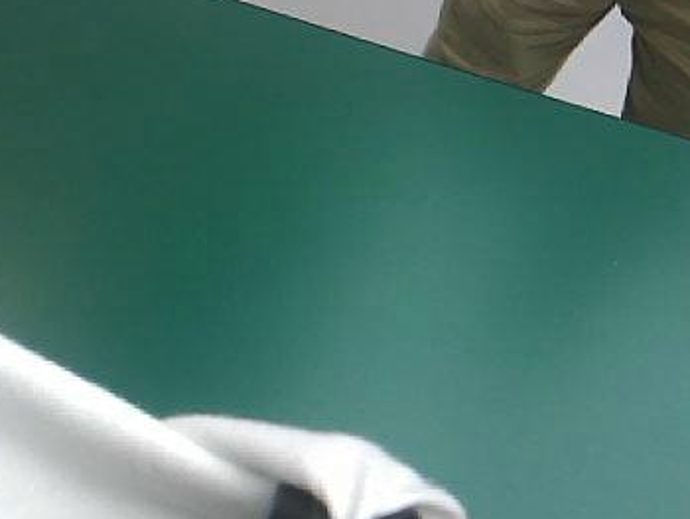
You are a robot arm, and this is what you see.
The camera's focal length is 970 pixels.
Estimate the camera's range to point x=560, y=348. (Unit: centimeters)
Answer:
about 60.4 centimeters
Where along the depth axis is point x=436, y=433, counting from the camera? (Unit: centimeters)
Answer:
about 56.2 centimeters
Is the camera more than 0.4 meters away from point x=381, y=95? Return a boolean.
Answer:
true
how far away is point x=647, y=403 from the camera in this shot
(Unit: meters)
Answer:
about 0.584 meters
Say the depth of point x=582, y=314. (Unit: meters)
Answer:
about 0.621 meters
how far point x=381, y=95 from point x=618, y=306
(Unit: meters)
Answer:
about 0.238 meters
